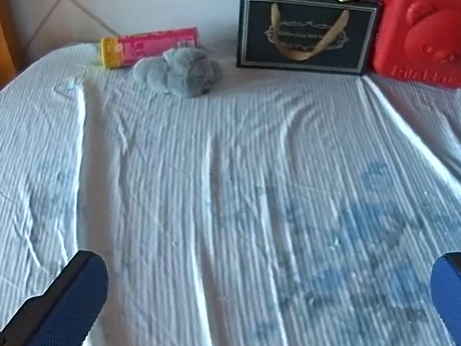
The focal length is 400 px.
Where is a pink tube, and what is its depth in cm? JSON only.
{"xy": [151, 45], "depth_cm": 77.4}
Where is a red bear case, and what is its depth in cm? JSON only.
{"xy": [435, 39], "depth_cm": 73.7}
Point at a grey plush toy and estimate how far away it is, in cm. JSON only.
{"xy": [179, 72], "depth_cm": 71.5}
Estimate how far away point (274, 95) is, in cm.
77.5
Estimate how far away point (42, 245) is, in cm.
48.9
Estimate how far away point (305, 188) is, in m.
0.617
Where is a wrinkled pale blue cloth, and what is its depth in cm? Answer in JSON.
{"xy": [240, 215], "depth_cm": 57.1}
